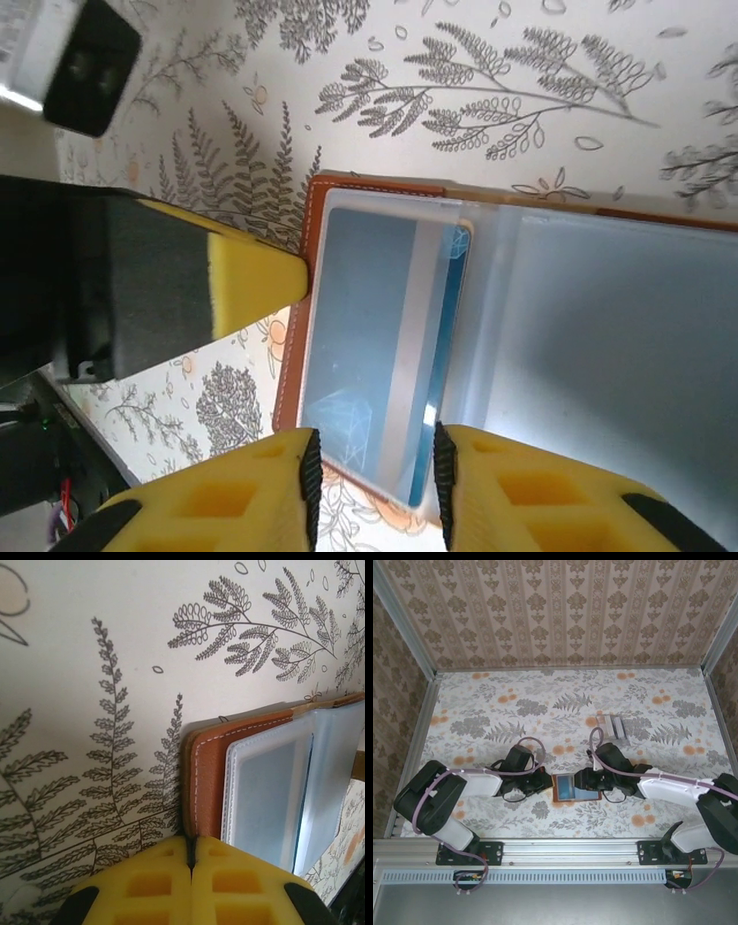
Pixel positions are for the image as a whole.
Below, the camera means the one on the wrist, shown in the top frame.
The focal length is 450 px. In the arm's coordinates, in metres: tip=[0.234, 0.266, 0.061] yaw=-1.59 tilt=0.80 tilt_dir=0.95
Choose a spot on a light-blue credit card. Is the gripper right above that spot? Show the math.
Light-blue credit card: at (375, 322)
Where the gripper would land: (485, 392)
Error right in the image ~ -0.032 m
Error up in the image ~ 0.019 m
Image right, in the arm's axes = (cos(yaw), sin(yaw)) = (cos(-1.59), sin(-1.59)) = (-0.019, -1.000)
Image up, in the arm's axes = (-sin(yaw), cos(yaw)) = (1.000, -0.019)
Move = error right * image right + error up * image up = -0.032 * (-0.019, -1.000) + 0.019 * (1.000, -0.019) = (0.020, 0.032) m
Target = tip + move = (0.234, 0.266) + (0.020, 0.032) = (0.254, 0.298) m
Length of the move = sqrt(0.020**2 + 0.032**2) = 0.038 m
Lined up (within 0.02 m)? 0.038 >= 0.02, so no
